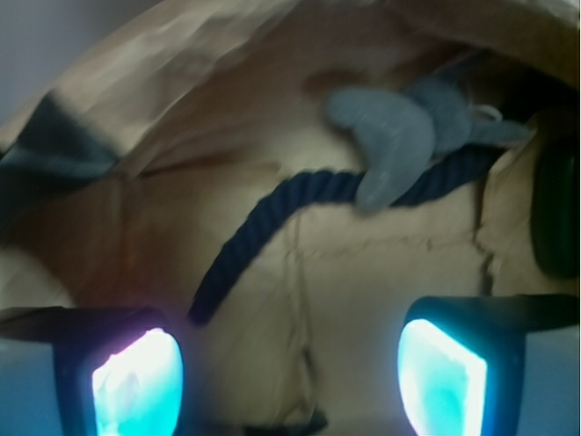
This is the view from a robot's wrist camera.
Input: What's the depth to the surface at (155,55)? Reply in plain English.
Output: Along the camera's viewing axis, the surface at (155,55) is 7 centimetres out.
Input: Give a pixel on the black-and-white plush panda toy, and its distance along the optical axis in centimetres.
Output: I don't see a black-and-white plush panda toy.
Input: Which one's further back, the grey plush toy at (404,136) or the surface at (255,266)? Reply in plain English.
Output: Comparing the grey plush toy at (404,136) with the surface at (255,266), the object at greater depth is the surface at (255,266).
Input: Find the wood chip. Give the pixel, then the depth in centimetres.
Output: I can't find the wood chip in this picture.
